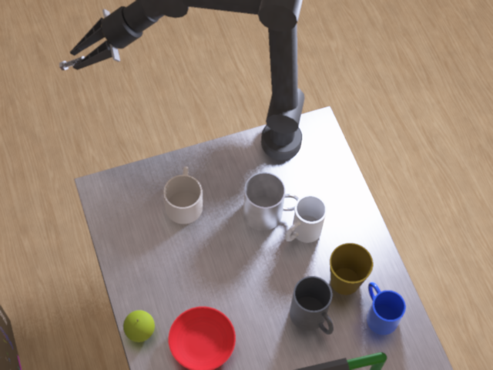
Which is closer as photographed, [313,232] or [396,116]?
[313,232]

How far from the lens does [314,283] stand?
5.872ft

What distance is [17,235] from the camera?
270.0 centimetres

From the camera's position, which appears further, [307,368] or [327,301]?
[327,301]

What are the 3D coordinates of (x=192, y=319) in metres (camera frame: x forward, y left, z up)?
(1.819, 0.114, -0.282)

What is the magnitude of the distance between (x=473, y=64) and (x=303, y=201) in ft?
4.72

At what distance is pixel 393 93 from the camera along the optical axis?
9.828 ft

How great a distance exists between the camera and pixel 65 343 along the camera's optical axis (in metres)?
2.54

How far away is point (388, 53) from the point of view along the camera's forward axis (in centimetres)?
307.7

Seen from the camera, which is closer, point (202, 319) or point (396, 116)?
point (202, 319)

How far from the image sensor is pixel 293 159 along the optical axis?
2.02 meters

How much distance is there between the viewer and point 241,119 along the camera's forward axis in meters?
2.93

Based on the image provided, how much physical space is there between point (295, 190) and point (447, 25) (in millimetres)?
1437

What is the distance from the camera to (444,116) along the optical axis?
2957 millimetres

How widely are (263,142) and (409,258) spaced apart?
898 millimetres

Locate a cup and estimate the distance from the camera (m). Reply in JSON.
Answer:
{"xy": [350, 267], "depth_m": 1.888}

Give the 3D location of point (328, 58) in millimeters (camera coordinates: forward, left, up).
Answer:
(3060, -290, 447)

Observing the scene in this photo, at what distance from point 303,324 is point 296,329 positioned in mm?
39
